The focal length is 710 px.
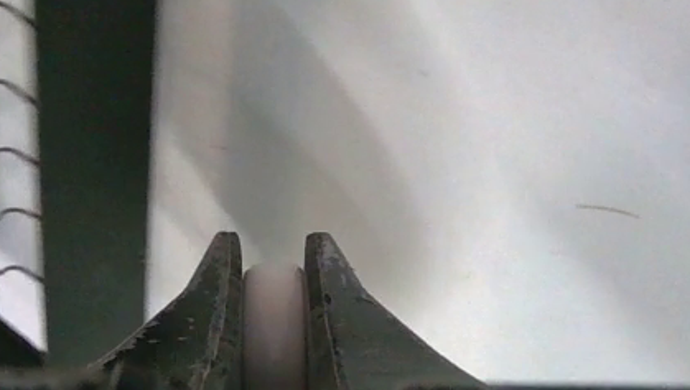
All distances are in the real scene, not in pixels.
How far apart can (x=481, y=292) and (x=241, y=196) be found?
0.10 m

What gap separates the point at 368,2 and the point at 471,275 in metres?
0.09

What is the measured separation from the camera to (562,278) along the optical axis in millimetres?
210

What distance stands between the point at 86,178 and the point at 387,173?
0.333 feet

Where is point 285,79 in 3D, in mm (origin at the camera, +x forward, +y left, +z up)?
(236, 20, 39)

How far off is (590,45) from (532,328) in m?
0.09

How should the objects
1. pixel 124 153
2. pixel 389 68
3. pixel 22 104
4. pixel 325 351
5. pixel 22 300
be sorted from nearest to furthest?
pixel 325 351 → pixel 389 68 → pixel 124 153 → pixel 22 104 → pixel 22 300

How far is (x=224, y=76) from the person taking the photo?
0.25 meters

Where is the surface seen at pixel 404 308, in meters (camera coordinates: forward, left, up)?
(0.247, -0.020, -0.039)

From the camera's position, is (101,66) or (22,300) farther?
(22,300)

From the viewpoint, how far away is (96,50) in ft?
0.70

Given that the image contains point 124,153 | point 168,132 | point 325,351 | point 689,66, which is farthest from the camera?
point 168,132

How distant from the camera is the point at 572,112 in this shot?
0.19m

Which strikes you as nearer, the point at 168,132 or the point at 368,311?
the point at 368,311

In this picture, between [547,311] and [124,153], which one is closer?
[547,311]

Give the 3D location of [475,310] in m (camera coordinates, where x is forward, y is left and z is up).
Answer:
(0.231, -0.041, -0.036)

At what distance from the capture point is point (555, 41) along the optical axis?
0.603ft

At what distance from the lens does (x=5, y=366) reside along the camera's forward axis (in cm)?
36.8

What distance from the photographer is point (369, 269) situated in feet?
0.82

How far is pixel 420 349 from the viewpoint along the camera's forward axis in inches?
3.52

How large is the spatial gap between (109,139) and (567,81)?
149 millimetres

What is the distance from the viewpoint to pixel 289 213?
25.9cm

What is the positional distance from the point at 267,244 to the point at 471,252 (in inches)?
3.32
